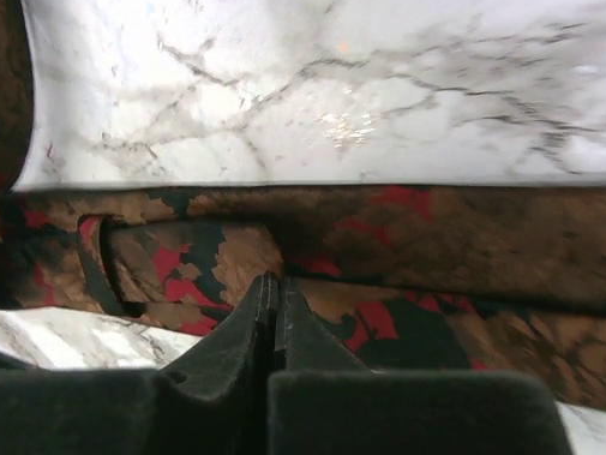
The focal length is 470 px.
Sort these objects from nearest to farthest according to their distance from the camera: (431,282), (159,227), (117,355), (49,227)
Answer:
(431,282)
(159,227)
(49,227)
(117,355)

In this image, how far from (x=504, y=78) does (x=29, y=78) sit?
0.533ft

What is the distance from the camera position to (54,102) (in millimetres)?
179

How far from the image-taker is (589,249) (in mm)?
127

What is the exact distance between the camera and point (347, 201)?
0.494ft

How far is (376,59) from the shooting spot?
131 mm

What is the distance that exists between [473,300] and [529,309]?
1.6cm

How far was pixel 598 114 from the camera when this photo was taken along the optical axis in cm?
11.9

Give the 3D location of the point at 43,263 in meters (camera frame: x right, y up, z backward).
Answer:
(-0.116, -0.016, -0.208)

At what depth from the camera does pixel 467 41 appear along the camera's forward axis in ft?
0.398

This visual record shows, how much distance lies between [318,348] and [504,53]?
8.9cm

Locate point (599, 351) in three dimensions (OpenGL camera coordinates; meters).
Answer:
(0.086, -0.036, -0.135)

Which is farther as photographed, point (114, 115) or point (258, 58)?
point (114, 115)

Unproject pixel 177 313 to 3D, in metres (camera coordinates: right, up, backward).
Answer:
(-0.053, -0.036, -0.197)

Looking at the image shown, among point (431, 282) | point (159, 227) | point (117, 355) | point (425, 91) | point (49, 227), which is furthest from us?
point (117, 355)

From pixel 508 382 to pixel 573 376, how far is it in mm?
133

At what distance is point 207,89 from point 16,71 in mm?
73

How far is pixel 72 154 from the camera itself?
18.9 centimetres

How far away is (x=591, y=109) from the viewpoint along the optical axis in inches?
4.66

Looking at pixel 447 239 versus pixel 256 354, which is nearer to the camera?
pixel 256 354

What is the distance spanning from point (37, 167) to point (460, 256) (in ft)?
0.573

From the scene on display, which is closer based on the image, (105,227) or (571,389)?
(571,389)

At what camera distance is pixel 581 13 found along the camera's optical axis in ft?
0.362
